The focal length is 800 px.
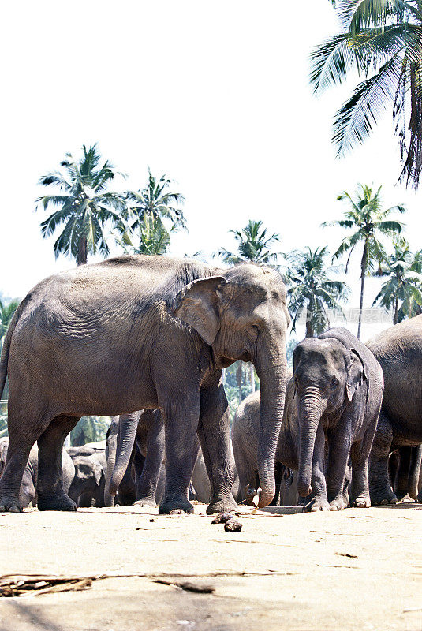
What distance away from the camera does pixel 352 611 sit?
3195 millimetres

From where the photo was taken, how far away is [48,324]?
29.0ft

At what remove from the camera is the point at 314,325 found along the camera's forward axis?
56.6m

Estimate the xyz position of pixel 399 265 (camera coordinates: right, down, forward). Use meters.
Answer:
(13.95, -3.71, 59.53)

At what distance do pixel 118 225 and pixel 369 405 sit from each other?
34749mm

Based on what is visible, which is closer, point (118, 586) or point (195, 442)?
point (118, 586)

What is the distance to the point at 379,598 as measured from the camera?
11.3ft

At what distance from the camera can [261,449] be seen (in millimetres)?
7605

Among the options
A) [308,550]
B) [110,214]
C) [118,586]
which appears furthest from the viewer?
[110,214]

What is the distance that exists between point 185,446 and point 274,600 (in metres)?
4.71

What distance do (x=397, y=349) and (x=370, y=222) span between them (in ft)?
133

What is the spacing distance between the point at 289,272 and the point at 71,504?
1978 inches

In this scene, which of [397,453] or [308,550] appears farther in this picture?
[397,453]

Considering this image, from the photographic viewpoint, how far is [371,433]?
10.8 metres

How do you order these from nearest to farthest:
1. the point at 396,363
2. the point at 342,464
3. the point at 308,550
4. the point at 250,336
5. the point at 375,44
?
1. the point at 308,550
2. the point at 250,336
3. the point at 342,464
4. the point at 396,363
5. the point at 375,44

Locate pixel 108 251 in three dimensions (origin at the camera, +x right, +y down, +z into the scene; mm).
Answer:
(-5488, -3441, 43062)

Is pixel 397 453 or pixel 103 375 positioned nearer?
pixel 103 375

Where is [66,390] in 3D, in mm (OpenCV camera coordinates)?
(-1574, 821, 8773)

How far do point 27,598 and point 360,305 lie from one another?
156 feet

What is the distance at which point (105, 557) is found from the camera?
430cm

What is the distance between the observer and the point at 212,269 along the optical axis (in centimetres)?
897

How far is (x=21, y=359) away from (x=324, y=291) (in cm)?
5040

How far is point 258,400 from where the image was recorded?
15.5 m
